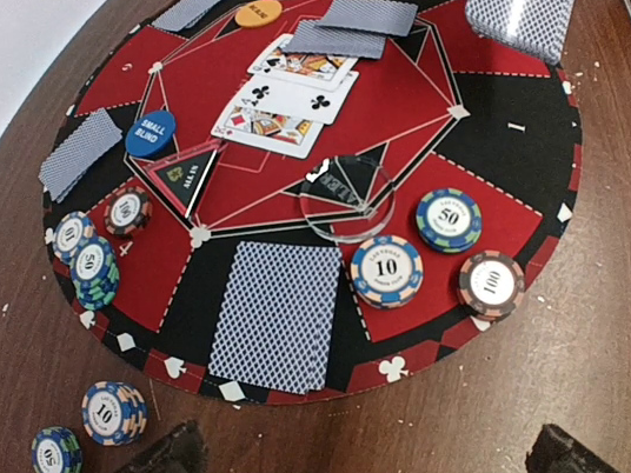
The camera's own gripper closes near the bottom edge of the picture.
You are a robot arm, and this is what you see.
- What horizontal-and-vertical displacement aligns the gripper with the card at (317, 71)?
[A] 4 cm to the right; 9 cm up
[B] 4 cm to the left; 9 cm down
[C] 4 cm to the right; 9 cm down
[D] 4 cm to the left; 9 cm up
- [D] 4 cm to the left; 9 cm up
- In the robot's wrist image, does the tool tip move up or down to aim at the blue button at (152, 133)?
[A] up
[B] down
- [A] up
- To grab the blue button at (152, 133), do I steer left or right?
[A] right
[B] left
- [B] left
